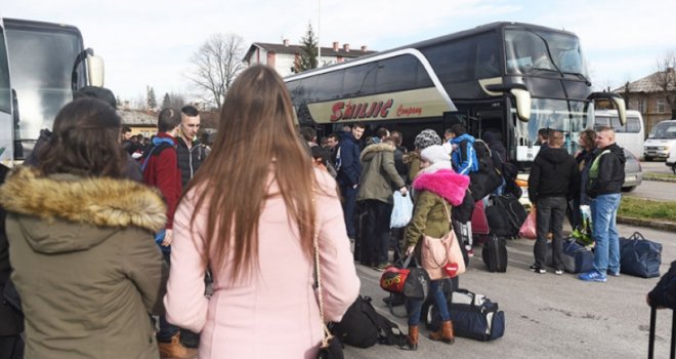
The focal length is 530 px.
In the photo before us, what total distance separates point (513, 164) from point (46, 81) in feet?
28.4

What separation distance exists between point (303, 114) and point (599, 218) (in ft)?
42.1

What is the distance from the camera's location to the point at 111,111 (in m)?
2.16

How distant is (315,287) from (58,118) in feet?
3.96

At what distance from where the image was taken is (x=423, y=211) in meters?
4.64

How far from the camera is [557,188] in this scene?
690 cm

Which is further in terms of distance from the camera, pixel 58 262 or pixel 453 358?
pixel 453 358

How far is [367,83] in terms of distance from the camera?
1490cm

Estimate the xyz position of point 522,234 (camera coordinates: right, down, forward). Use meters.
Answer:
(2.64, 0.78, 7.52)

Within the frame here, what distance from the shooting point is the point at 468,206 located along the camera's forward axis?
6703 mm

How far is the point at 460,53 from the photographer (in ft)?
38.8

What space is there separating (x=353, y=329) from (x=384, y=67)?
11052 mm

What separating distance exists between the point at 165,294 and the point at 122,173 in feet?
1.68

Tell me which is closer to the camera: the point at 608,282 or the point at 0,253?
the point at 0,253

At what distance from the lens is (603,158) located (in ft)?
21.3

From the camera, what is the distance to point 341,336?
4.06 m

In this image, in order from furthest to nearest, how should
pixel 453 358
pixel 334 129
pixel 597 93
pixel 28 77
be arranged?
pixel 334 129 → pixel 597 93 → pixel 28 77 → pixel 453 358

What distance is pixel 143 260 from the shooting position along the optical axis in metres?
2.01

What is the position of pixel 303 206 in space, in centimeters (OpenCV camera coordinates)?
(-12, 9, 178)

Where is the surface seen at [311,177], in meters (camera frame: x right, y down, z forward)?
(-0.09, -0.01, 1.84)

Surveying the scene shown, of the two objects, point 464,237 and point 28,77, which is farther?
point 28,77

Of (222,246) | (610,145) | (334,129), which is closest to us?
(222,246)

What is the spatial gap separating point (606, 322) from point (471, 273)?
6.73 ft
